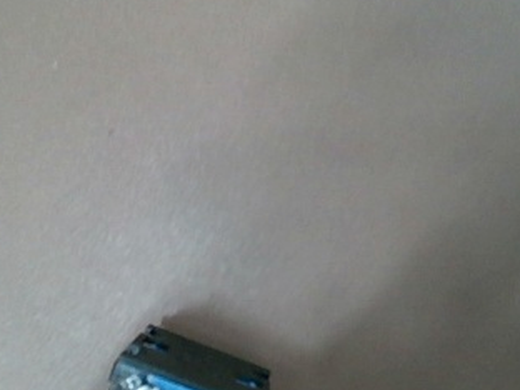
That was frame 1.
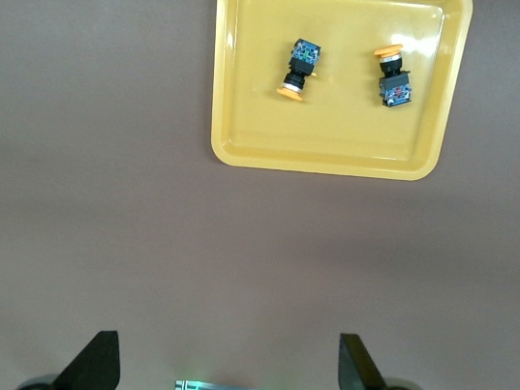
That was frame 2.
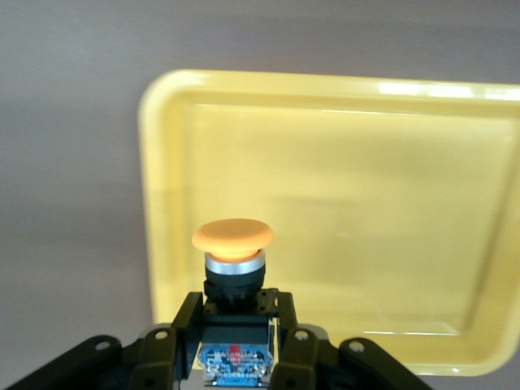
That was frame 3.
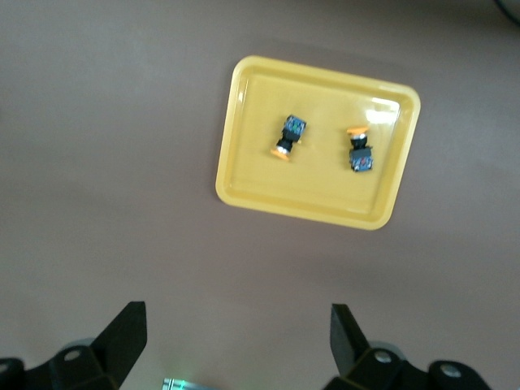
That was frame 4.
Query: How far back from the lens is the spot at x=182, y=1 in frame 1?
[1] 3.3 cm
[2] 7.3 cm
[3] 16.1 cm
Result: [3]
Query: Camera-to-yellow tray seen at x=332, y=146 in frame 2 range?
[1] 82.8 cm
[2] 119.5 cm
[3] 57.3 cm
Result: [3]
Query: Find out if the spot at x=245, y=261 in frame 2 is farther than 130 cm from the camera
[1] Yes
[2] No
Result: [2]
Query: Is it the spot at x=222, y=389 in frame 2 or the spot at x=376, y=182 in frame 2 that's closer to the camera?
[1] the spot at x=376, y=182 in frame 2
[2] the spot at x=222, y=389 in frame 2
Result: [1]
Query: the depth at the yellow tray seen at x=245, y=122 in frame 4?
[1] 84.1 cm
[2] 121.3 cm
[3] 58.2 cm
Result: [3]
